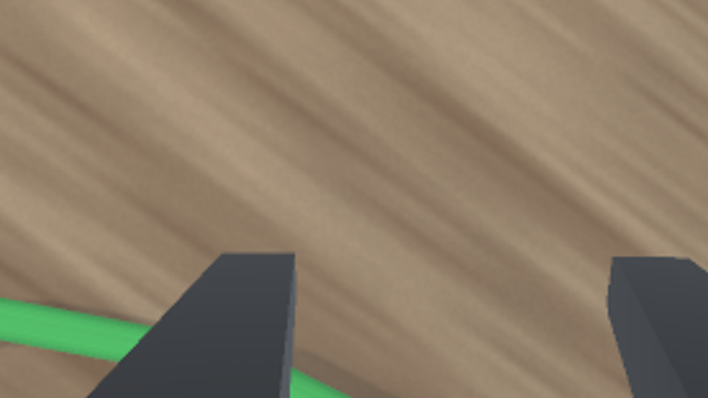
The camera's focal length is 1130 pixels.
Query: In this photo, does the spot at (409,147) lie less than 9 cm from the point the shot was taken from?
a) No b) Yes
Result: a)
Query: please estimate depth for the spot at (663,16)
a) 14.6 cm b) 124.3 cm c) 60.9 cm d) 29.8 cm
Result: a)
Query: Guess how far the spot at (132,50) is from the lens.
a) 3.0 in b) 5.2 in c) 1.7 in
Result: b)
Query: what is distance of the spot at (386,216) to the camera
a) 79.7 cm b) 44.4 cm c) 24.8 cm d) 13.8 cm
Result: d)
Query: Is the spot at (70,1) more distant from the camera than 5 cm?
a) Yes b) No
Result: a)
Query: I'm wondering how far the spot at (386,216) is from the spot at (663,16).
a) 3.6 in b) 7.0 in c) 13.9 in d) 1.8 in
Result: d)
